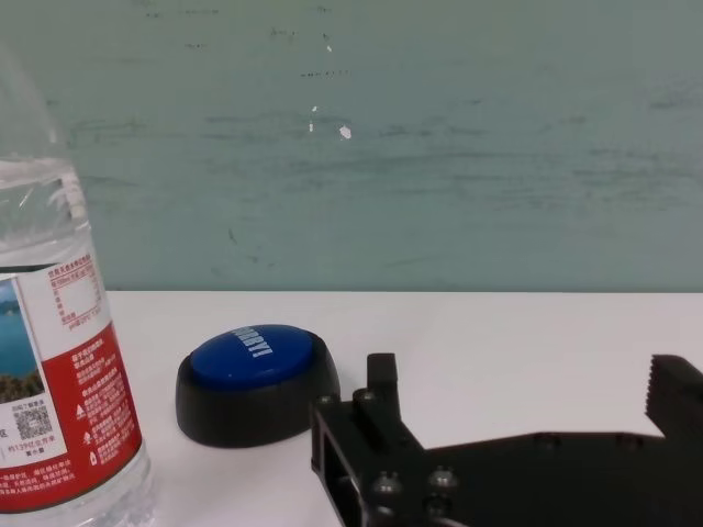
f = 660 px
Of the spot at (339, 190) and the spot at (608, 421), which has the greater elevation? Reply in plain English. The spot at (339, 190) is higher.
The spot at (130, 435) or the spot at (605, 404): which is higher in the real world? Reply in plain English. It's the spot at (130, 435).
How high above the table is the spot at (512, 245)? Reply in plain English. Its height is 0.035 m.
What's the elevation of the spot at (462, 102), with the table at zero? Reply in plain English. Its height is 0.137 m.
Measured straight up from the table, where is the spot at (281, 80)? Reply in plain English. It's 0.161 m up.
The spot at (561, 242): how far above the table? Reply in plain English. It's 0.036 m up.
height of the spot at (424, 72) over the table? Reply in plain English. It's 0.158 m up.
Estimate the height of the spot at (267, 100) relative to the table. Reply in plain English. It's 0.148 m up.
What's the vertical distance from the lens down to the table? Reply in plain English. It's 0.181 m up.
